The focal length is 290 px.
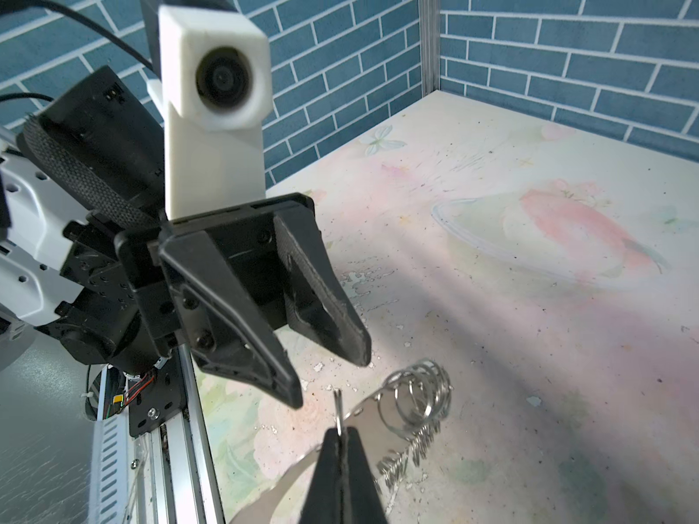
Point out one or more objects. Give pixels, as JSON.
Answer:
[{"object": "thin metal band", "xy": [365, 413]}]

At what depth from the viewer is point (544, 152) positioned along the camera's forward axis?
0.506m

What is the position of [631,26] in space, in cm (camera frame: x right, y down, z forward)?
(39.4, -30.8, 44.4)

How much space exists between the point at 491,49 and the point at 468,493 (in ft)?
2.342

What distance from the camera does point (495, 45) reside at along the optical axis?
610mm

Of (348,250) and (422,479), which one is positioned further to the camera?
(348,250)

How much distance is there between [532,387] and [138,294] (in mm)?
334

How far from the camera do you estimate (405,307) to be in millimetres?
379

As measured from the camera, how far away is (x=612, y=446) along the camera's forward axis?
252mm

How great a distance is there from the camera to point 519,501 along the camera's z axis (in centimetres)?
24.1

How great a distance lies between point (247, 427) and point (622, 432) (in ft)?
1.172

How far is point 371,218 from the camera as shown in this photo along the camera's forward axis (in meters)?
0.500

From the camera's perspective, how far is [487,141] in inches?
22.07

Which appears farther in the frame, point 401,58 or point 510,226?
point 401,58

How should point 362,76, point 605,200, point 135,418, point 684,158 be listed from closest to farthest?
point 135,418 → point 605,200 → point 684,158 → point 362,76

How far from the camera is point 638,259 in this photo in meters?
0.354

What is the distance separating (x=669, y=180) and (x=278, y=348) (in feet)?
1.851

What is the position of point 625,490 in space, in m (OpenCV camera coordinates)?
(0.214, 0.166, 0.234)
